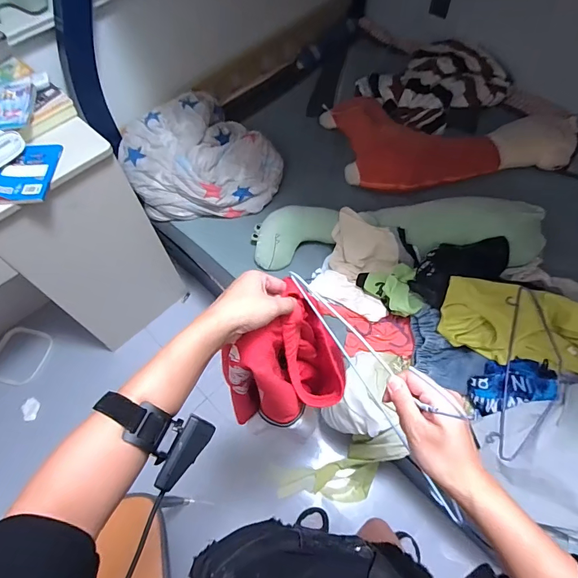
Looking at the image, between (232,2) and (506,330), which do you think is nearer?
(506,330)

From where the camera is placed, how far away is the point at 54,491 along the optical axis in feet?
0.943

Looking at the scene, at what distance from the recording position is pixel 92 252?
45.81 inches

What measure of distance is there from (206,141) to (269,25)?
2.115ft

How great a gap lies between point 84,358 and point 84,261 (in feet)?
1.600

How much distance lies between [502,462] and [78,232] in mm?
1248

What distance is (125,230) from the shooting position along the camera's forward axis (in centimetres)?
118.6

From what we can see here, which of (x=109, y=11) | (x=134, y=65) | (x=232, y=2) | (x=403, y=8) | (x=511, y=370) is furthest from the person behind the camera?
(x=403, y=8)

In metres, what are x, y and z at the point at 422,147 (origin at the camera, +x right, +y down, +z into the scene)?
(0.484, -0.512, 1.391)

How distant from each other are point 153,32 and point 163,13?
0.241 ft

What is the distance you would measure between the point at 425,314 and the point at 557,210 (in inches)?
30.81

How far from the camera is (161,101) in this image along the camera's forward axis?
1.446 m

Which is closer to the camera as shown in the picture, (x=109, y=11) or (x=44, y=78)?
(x=44, y=78)

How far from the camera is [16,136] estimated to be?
921 mm

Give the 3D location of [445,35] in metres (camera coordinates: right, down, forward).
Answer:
(0.690, -1.119, 1.702)

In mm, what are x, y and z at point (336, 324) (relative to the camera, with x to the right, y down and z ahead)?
(142, 107, 1147)

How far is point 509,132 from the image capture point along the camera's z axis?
4.454 ft

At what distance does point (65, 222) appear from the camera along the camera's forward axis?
1.025 m

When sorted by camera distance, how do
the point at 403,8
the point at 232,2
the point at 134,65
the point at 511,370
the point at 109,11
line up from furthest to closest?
the point at 403,8
the point at 232,2
the point at 134,65
the point at 109,11
the point at 511,370

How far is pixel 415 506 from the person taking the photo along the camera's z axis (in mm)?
1202

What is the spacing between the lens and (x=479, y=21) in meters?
1.625

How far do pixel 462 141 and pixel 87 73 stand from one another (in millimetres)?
1276
